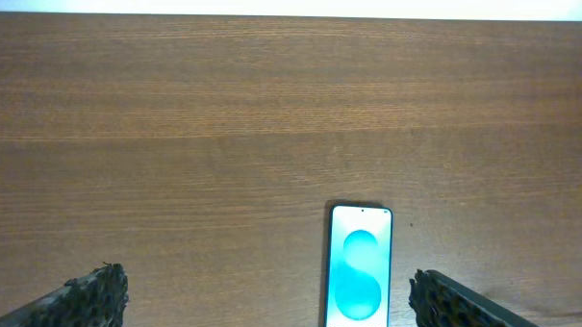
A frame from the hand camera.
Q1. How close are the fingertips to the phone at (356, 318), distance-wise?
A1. 12.2 in.

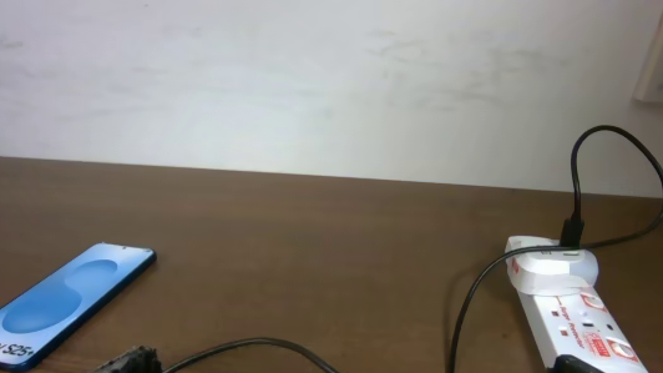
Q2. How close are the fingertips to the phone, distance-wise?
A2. 13.6 in.

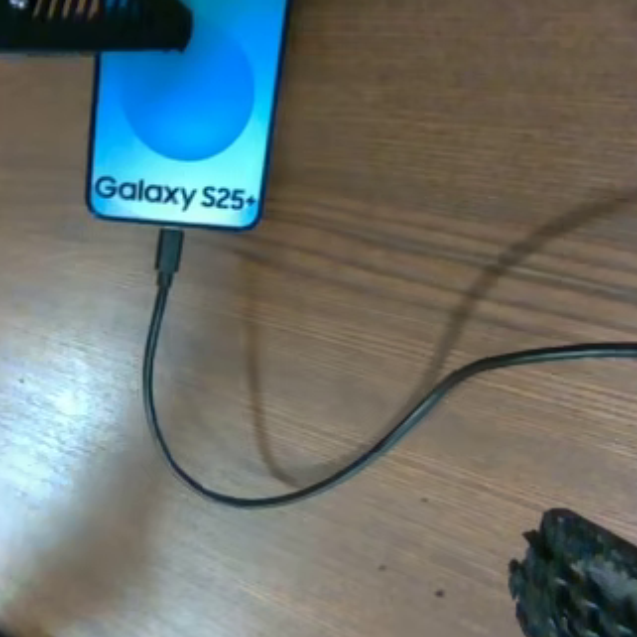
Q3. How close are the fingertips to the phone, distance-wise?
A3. 8.0 in.

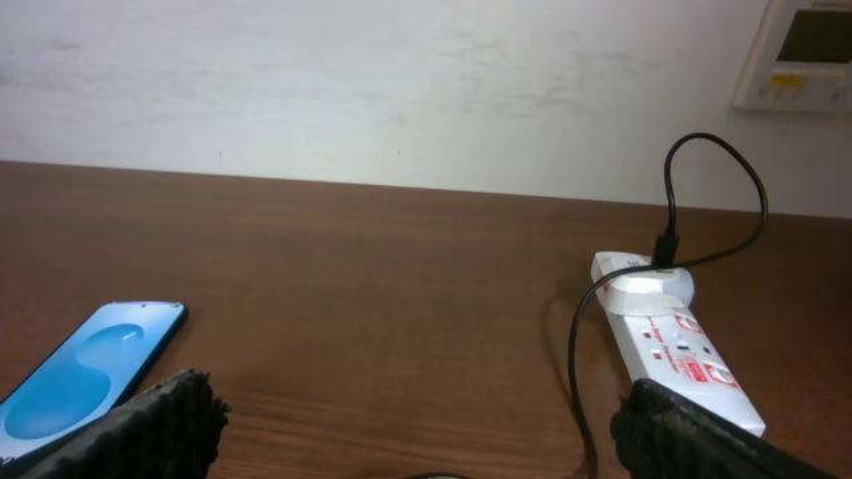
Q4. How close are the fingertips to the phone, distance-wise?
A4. 12.4 in.

